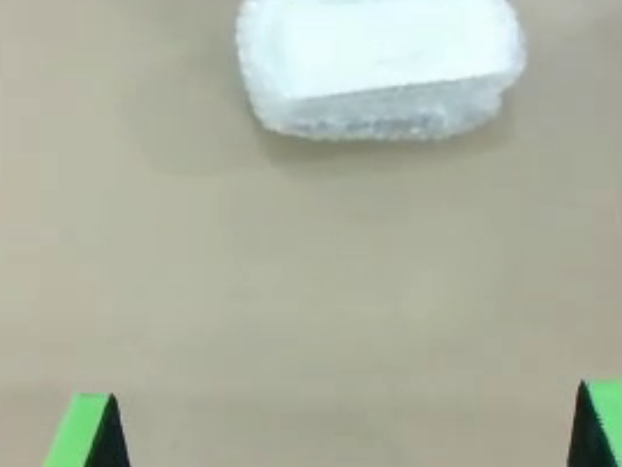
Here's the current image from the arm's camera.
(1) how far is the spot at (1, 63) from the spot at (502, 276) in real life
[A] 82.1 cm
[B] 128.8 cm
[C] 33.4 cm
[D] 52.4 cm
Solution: [C] 33.4 cm
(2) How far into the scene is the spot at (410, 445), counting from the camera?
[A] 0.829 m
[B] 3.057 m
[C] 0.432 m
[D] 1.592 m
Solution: [C] 0.432 m
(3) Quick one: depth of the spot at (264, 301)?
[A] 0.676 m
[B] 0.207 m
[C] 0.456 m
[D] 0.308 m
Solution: [C] 0.456 m
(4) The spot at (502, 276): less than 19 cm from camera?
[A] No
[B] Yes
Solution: [A] No
